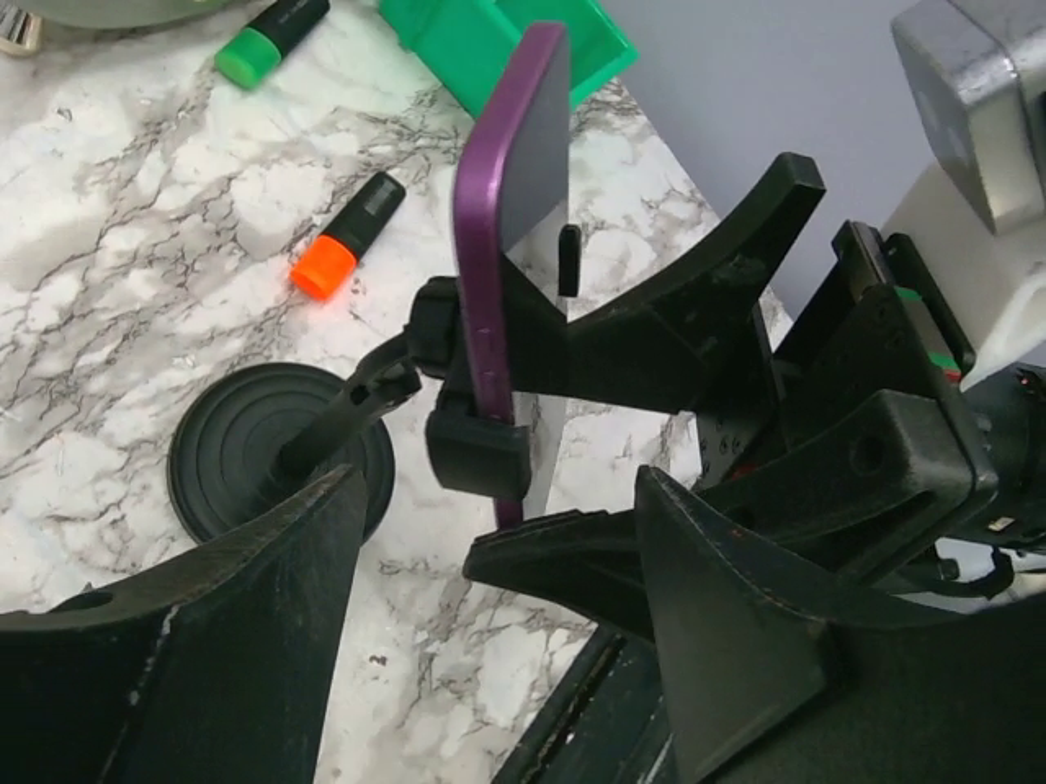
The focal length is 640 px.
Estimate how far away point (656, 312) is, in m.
0.212
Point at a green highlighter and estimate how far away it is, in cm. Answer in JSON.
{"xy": [252, 56], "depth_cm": 38.3}
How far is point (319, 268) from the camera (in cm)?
36.6
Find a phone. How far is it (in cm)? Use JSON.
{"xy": [514, 167], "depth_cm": 11.3}
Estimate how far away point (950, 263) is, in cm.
15.0
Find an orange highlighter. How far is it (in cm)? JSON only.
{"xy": [332, 257], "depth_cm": 37.2}
